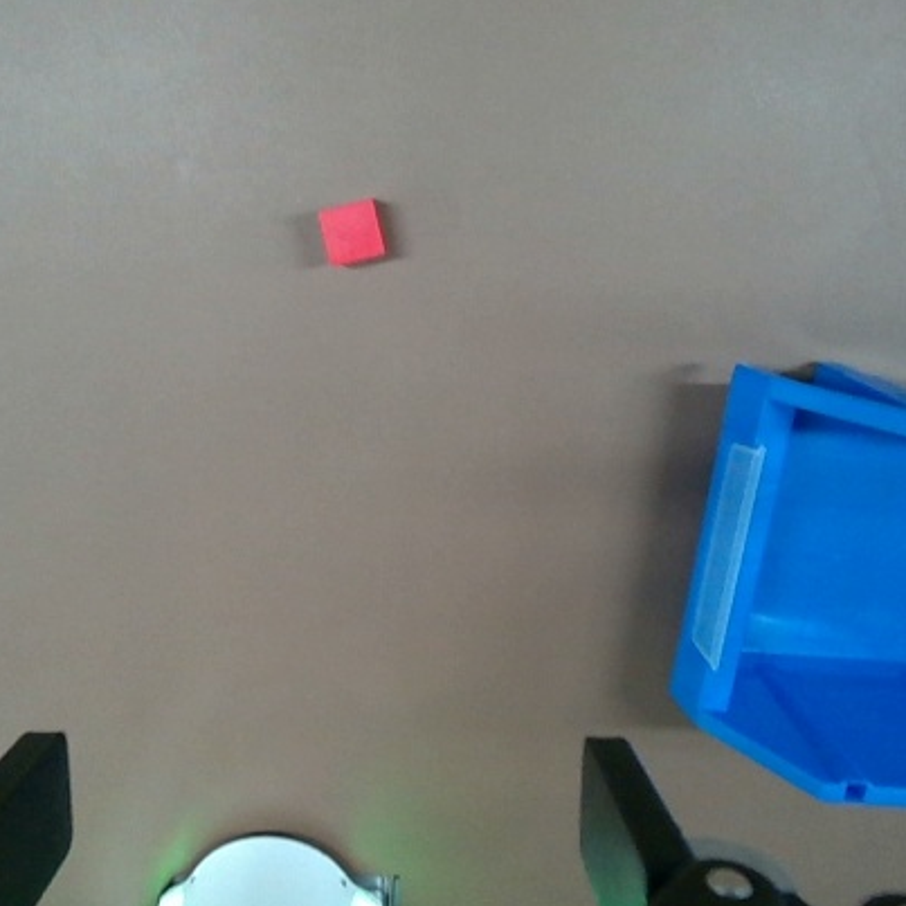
Would the red cube go between two walls 2 cm apart? Return a boolean.
=> false
